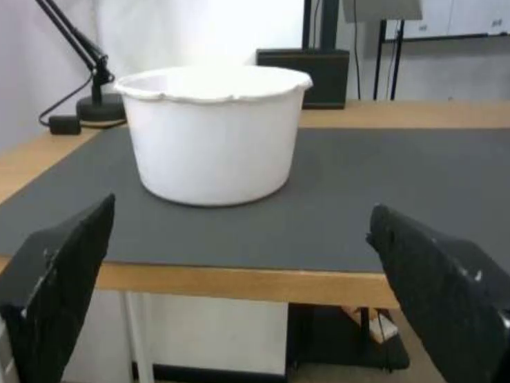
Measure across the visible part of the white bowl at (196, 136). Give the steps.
Actual size ≈ 18.7 cm
Edges: (131, 138), (295, 134)
Size in pixels = √((295 - 131)² + (138 - 134)²) = 164 px
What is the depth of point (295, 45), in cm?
85.3
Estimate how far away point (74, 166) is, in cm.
49.6
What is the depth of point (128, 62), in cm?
91.8
